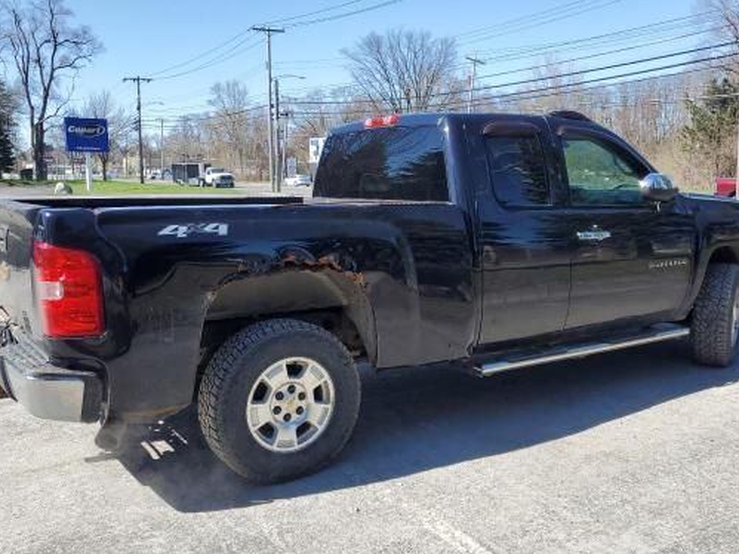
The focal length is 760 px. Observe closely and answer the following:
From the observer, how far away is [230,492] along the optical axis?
375 centimetres

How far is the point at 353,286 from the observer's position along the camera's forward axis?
398 cm

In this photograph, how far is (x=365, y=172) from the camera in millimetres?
5338

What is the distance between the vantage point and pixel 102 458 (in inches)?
164

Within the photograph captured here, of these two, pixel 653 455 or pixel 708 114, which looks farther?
pixel 708 114

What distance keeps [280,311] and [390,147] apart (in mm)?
1565

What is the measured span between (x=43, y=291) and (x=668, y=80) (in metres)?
54.5

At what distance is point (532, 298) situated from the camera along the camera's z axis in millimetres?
4626

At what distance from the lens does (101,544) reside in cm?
322

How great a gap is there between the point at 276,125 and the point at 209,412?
58059 mm

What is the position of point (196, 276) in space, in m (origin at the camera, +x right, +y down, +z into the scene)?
(-0.78, 0.00, 3.47)

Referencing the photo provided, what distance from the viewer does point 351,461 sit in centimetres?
413

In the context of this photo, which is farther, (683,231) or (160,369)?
(683,231)

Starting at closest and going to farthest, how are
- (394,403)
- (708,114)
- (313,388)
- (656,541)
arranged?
(656,541)
(313,388)
(394,403)
(708,114)

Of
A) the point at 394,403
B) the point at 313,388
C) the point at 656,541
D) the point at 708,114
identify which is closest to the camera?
the point at 656,541

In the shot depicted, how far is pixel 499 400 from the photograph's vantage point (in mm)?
5221

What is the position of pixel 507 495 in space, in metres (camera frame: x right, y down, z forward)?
(0.67, 1.07, 3.67)

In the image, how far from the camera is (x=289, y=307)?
4068mm

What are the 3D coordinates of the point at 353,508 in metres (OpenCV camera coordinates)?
(-0.08, 1.09, 3.55)

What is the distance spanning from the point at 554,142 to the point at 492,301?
1.22m

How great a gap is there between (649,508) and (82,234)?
283 cm

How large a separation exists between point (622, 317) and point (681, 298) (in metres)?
0.70
